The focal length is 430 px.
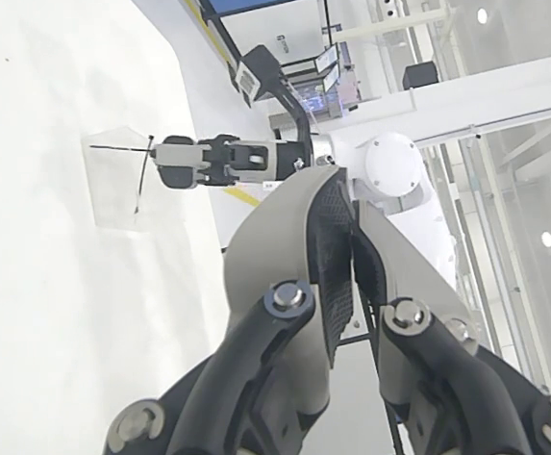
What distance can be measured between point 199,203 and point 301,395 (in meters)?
0.687

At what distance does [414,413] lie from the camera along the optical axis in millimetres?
85

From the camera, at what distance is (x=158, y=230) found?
588 millimetres

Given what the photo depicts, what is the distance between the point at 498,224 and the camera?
429.0cm

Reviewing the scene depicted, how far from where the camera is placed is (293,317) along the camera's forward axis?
3.32 inches

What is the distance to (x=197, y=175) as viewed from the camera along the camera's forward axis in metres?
0.459

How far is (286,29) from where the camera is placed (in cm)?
280.0

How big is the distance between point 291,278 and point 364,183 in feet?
1.277

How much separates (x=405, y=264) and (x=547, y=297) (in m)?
4.647

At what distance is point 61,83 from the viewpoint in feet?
1.420

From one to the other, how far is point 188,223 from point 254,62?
33.2 cm

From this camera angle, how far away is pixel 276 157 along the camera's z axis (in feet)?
1.469

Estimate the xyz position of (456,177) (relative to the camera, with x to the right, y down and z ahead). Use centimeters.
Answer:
(202.8, -57.2, 444.8)

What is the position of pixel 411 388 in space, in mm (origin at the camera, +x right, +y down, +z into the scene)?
(27, 30, 83)

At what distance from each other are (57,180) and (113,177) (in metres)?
0.099

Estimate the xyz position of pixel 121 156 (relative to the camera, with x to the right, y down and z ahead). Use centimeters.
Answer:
(-17.6, -9.0, 53.0)

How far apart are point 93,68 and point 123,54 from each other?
0.091 m

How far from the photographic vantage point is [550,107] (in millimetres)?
2250
